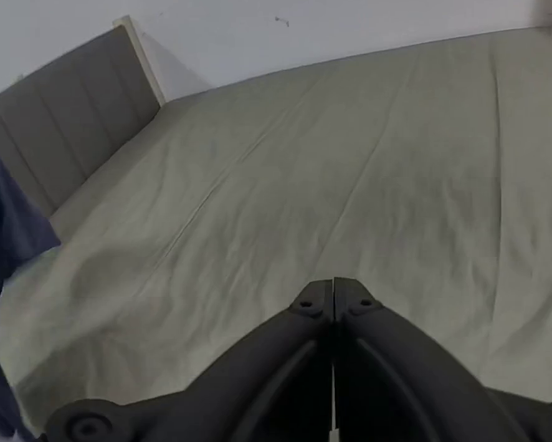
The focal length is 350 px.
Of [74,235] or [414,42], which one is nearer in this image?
[74,235]

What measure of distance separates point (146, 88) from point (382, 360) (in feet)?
4.572

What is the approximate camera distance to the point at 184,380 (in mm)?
392

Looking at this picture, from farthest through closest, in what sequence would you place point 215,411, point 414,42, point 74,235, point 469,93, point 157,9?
point 157,9
point 414,42
point 74,235
point 469,93
point 215,411

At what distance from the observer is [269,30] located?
3.459 feet

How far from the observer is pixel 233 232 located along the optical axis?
56.4 centimetres

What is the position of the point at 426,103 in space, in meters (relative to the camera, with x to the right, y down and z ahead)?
(0.307, -0.233, 0.648)

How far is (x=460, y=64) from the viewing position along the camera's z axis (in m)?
0.729

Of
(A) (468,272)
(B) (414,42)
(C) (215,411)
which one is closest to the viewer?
(C) (215,411)

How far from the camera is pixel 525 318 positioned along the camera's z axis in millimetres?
290

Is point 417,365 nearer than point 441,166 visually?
Yes

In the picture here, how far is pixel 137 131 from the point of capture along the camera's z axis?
121.2 cm

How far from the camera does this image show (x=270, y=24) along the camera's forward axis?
103.7 cm

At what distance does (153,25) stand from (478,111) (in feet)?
3.816

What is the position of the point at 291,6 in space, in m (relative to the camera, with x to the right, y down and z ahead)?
(0.033, -0.672, 0.976)

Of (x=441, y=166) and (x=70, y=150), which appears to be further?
(x=70, y=150)

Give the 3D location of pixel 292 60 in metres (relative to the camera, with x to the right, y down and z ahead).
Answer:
(0.047, -0.536, 1.107)

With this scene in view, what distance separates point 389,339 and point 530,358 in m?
0.293

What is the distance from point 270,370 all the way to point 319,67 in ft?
3.592

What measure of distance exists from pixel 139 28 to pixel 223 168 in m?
0.864

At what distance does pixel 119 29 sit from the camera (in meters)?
1.106

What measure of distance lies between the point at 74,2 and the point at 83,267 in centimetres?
121.1

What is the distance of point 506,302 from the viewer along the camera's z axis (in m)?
0.313
